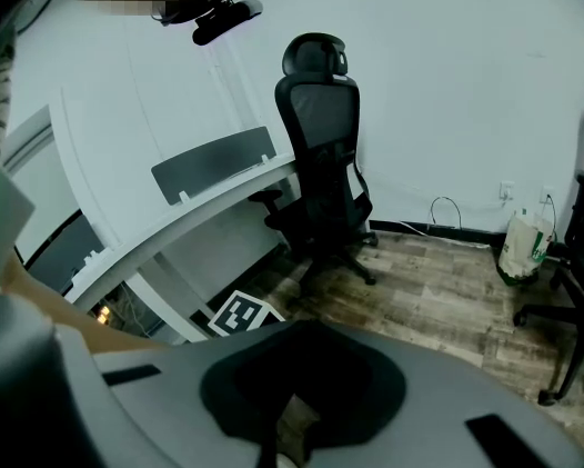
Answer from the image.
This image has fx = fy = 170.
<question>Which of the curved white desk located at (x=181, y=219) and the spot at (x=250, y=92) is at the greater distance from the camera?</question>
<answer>spot at (x=250, y=92)</answer>
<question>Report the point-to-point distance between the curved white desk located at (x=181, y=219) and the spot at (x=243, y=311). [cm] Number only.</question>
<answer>35.7</answer>
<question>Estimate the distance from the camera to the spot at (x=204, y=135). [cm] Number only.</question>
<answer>99.3</answer>
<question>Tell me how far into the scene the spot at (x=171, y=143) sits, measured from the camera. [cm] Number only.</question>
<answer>87.4</answer>
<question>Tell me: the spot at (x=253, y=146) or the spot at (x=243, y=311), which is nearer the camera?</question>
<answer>spot at (x=243, y=311)</answer>
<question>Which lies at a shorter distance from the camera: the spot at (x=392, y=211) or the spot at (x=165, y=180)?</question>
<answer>spot at (x=165, y=180)</answer>
